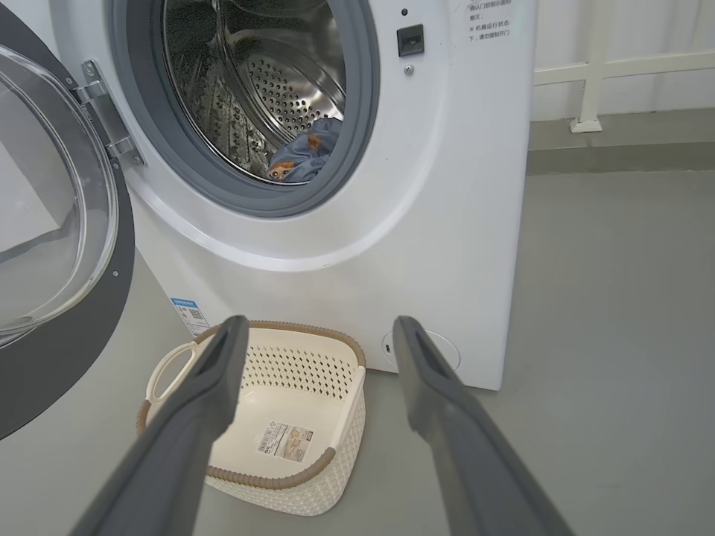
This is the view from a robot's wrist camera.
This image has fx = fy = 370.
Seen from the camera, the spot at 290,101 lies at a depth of 71.0 cm.
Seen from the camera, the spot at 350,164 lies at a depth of 39.5 cm.
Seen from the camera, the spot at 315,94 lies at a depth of 70.1 cm.
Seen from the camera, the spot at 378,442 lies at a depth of 50.3 cm.
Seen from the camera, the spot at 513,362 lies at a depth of 57.9 cm.
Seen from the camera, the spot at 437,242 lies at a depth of 40.4 cm.
